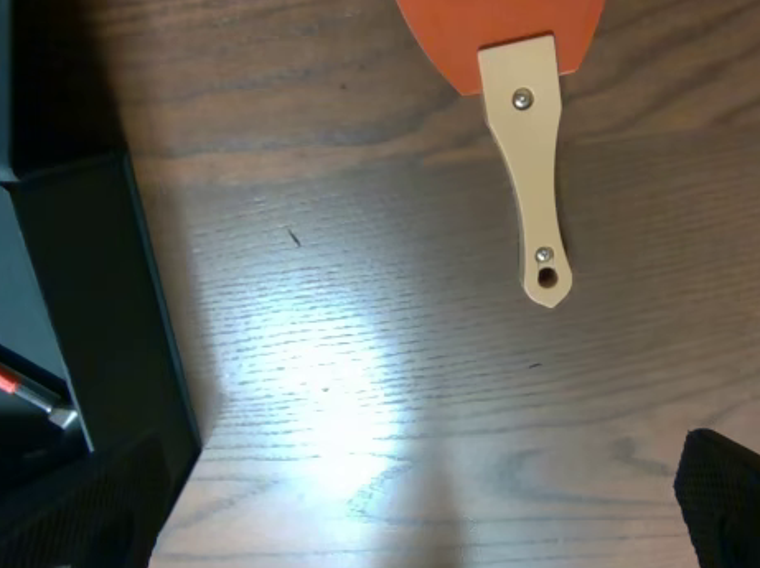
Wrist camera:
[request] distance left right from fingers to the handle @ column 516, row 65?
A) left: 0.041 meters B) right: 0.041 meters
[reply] B
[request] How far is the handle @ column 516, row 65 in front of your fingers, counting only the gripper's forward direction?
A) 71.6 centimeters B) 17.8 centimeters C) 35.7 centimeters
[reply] B
